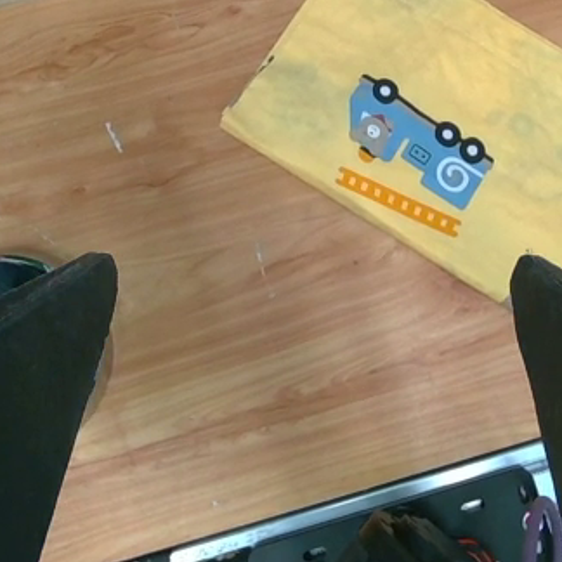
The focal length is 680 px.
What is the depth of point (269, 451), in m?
0.468
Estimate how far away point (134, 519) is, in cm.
46.1
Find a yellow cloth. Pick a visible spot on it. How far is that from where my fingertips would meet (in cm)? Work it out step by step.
Where the fingertips would meet: at (310, 275), depth ~ 14.9 cm
Yellow cloth: at (392, 52), depth ~ 51.0 cm
Forward = object depth - fingertip depth = 51.0 - 14.9 = 36.1 cm
Right of the fingertips ~ 4.6 cm
Down from the fingertips ~ -12.0 cm
Total distance = sqrt(forward**2 + right**2 + down**2) = sqrt(36.1**2 + 4.6**2 + (-12.0)**2) = 38.3 cm
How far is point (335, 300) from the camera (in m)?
0.487
